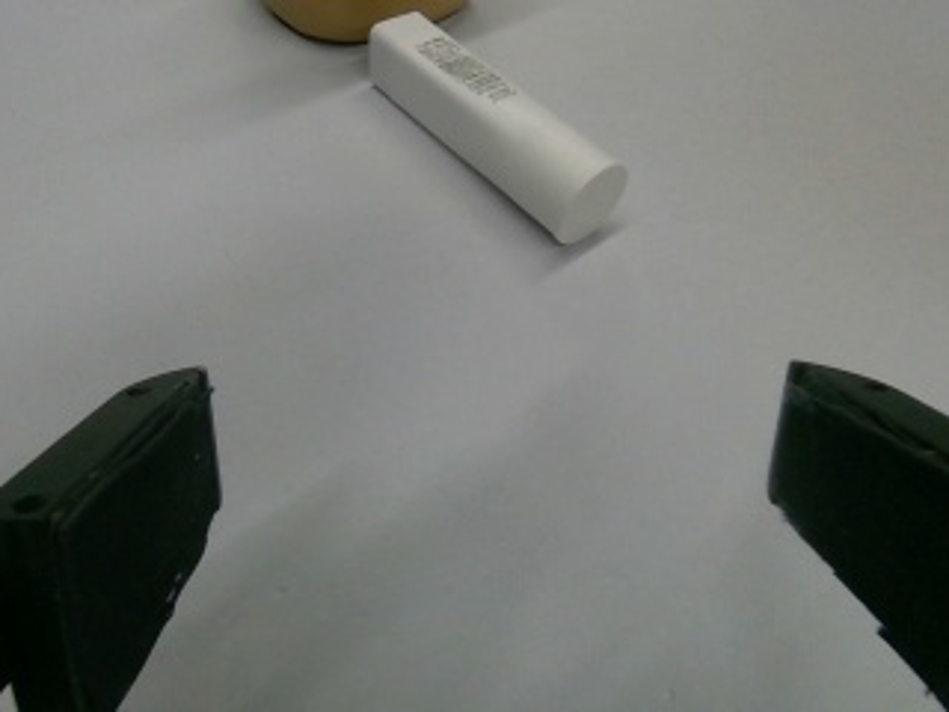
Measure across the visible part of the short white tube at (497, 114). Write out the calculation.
Real size: about 2.4 cm
Opposite edges: (460, 159), (519, 89)
Size in pixels = sqrt((519 - 460)^2 + (159 - 89)^2) = 92 px
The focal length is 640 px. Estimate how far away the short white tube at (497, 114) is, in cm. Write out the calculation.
Depth = focal length * real size / size in pixels = 640 * 2.4 / 92 = 16.7 cm
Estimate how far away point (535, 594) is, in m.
0.12
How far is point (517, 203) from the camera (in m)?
0.18
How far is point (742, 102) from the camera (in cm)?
22.2
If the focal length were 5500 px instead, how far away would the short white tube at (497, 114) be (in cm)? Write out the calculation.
Depth = focal length * real size / size in pixels = 5500 * 2.4 / 92 = 143.5 cm
